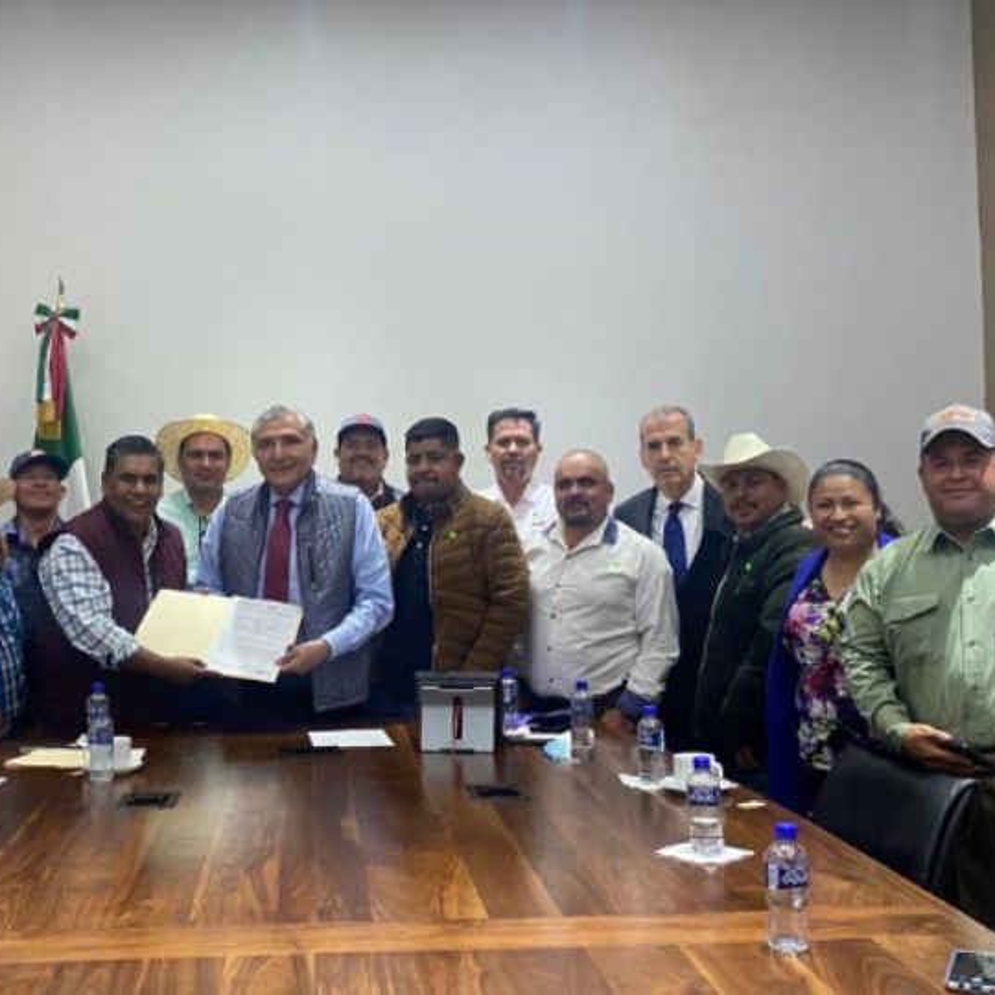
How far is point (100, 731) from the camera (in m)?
2.898
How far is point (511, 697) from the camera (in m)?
3.563
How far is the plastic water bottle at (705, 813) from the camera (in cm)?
223.8
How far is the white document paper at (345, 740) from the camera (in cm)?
339.1
